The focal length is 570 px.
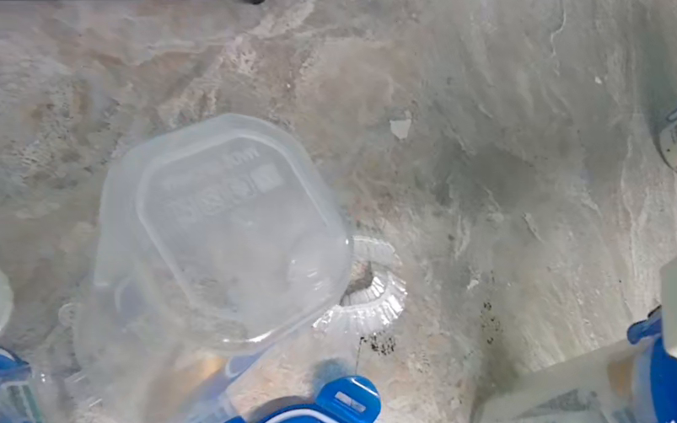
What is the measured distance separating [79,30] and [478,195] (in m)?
0.257

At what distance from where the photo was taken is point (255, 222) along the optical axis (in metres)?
0.175

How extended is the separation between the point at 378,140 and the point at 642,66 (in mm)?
353

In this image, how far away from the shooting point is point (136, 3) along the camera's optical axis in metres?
0.353

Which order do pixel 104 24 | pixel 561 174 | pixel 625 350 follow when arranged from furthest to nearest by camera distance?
pixel 561 174, pixel 104 24, pixel 625 350

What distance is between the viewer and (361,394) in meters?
0.302

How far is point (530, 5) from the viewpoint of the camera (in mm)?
521

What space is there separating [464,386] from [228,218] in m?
0.225

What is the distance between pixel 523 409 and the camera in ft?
0.959

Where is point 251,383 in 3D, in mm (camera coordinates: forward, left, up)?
(294, 43, -84)

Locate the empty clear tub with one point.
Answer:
(217,238)

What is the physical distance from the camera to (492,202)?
1.338ft

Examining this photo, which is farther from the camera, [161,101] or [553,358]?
[553,358]

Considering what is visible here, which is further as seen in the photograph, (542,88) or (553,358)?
(542,88)

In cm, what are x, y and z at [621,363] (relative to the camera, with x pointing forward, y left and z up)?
(24.1, -13.1, -6.6)

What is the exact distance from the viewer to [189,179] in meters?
0.172

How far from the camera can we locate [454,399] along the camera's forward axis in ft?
1.096

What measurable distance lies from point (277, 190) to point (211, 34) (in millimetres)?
212
